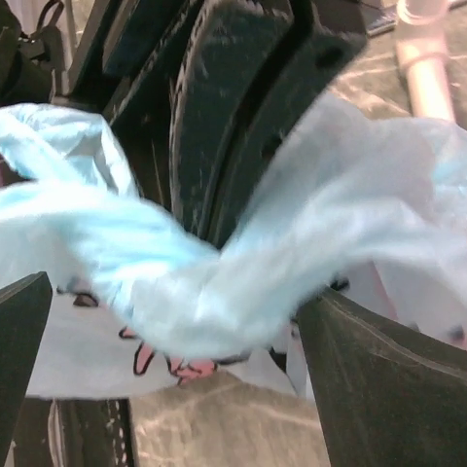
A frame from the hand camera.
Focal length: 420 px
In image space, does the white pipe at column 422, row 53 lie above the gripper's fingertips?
Yes.
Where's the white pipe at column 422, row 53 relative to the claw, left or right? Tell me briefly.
For the white pipe at column 422, row 53, it's right.
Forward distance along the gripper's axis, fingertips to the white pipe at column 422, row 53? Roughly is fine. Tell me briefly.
0.22 m along the approach axis.
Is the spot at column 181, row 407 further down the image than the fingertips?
Yes.
